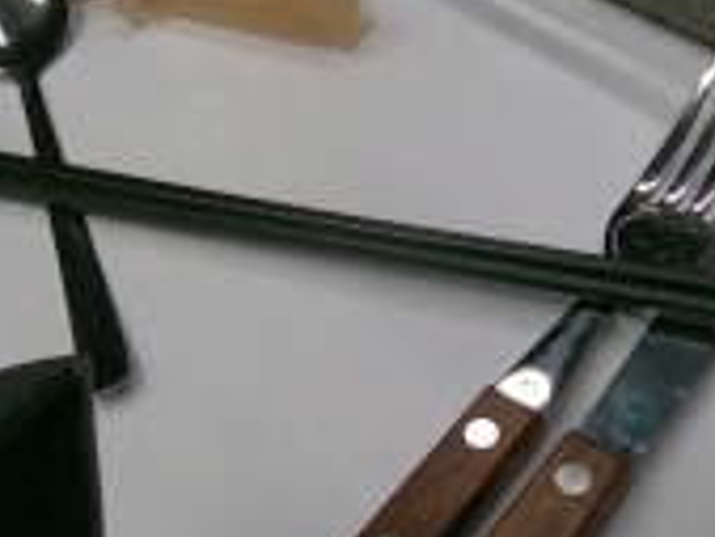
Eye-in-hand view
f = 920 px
Now determine: the surface at [171, 264] or the surface at [133, 73], which is farther from the camera?
surface at [133, 73]
In this picture, how far from the camera is the surface at [497, 213], in cm?
20.7
Looking at this photo, what's the depth of the surface at [581, 65], in cm?
24.1
What's the range from the camera to the surface at [52, 412], in cm?
7.6
I want to know how far the surface at [277, 158] is from the camera. Answer in cm.
23.5
Give the depth of the surface at [294, 399] relative to the camera. Answer in cm.
18.0
So how far is the surface at [277, 158] from the surface at [497, 213], in cm?
6.0
